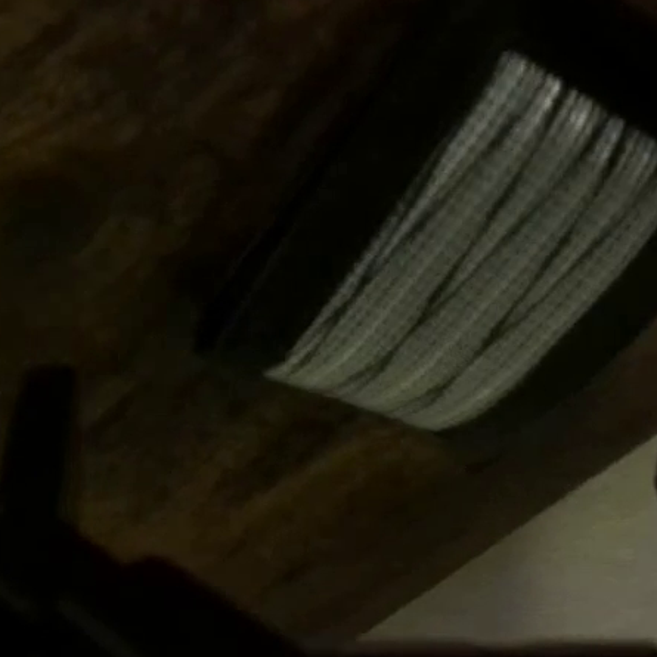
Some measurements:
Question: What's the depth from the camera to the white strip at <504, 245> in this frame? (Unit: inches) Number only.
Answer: 9.6

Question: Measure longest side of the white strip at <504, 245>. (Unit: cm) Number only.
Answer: 8.9

